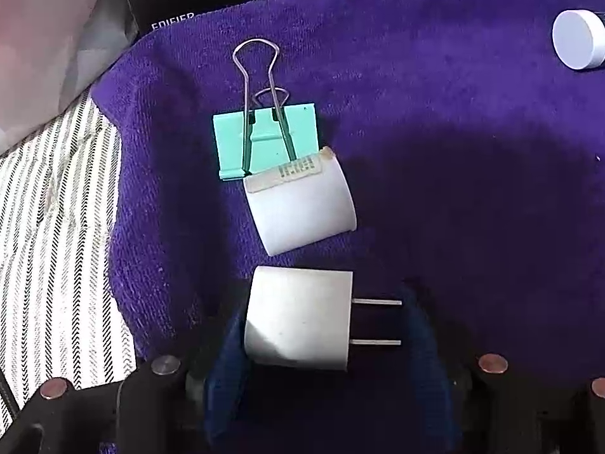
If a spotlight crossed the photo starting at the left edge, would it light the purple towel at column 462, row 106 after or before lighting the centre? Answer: after
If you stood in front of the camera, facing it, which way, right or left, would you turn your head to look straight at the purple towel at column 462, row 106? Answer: left
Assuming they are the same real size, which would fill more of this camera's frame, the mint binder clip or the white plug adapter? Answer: the white plug adapter
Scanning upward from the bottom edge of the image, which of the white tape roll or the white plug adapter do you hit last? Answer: the white tape roll
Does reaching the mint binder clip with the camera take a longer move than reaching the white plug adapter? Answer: yes
